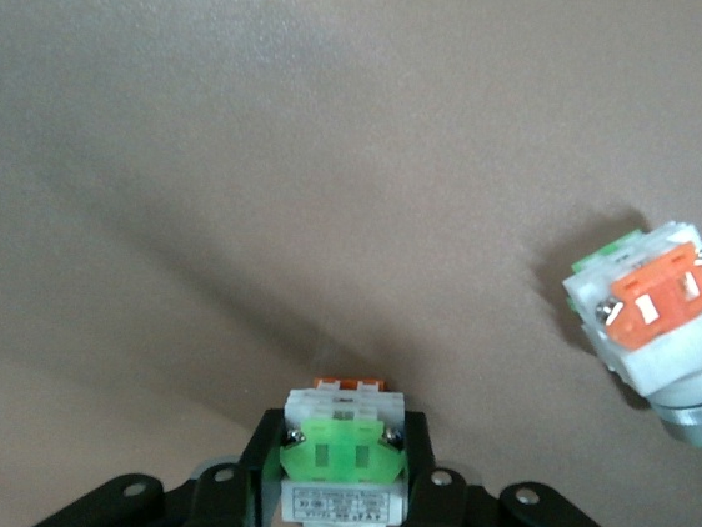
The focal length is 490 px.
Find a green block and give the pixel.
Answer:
(344, 450)

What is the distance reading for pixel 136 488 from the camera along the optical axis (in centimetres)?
10.9

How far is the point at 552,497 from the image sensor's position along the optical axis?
0.106 m

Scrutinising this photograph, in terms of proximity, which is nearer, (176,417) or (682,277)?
(682,277)

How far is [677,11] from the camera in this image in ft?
0.447

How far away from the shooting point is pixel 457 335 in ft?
0.517

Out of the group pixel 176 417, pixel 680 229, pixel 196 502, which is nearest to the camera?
pixel 196 502

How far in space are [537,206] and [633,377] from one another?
0.186 feet

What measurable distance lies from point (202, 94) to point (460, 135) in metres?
0.079

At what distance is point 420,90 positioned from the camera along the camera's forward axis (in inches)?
5.73

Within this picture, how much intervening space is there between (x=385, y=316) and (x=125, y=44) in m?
0.115

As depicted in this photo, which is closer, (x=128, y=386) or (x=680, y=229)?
(x=680, y=229)

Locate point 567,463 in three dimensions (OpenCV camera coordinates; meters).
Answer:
(0.075, 0.070, 0.163)

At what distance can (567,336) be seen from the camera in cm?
15.5

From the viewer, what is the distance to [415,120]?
0.147m

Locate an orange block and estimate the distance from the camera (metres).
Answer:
(665, 326), 0.124 metres

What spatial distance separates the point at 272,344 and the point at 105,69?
0.100 meters

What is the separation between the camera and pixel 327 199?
0.153 m

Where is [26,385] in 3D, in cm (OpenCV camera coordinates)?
(-11.3, 4.3, 17.3)
